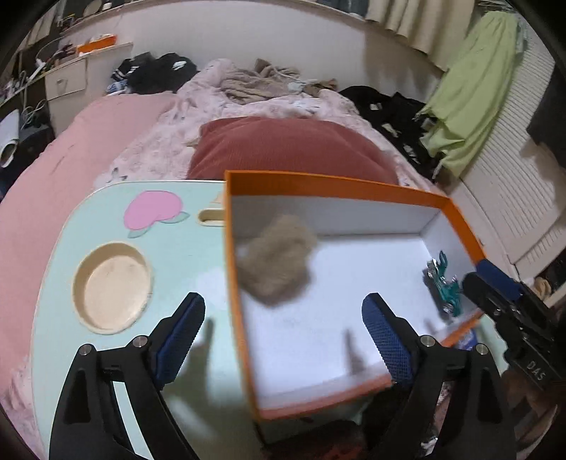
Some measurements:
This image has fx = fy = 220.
distance camera the spot at pixel (141, 197)
I need it in m.
0.187 m
I want to know how far the spot at pixel (323, 167) is from the camera. I need it in m.
0.236 m
What is the depth value of the spot at pixel (247, 149) (m)?
0.235 m
Say the depth of the spot at pixel (350, 353). I need it in m.
0.142 m
ok so the spot at pixel (148, 251) and the spot at pixel (297, 55), which one is further away from the camera in this shot
The spot at pixel (297, 55)
I'm wondering how far the spot at pixel (336, 224) is from the spot at pixel (247, 149). I need it in m.
0.131 m
I want to know how far the spot at pixel (141, 197) is from the spot at pixel (323, 167). I need it in m.
0.200 m
Depth estimate for the spot at pixel (336, 224), please. I need it in m.
0.196 m
